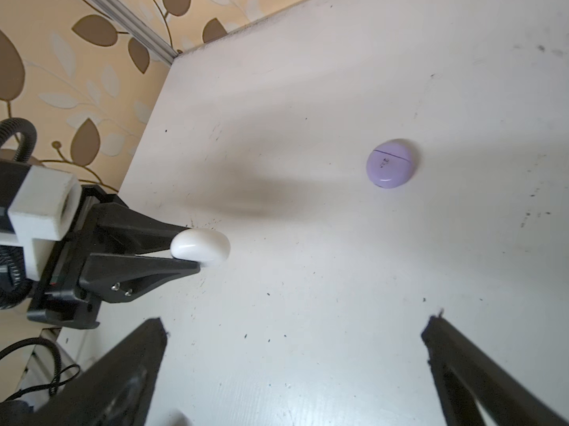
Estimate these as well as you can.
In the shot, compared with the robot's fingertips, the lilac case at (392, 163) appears higher.
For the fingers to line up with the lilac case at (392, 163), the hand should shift 0.107 m to the right.
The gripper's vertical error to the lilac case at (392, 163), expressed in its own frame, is 0.022 m down.
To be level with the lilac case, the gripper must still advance 0.197 m.
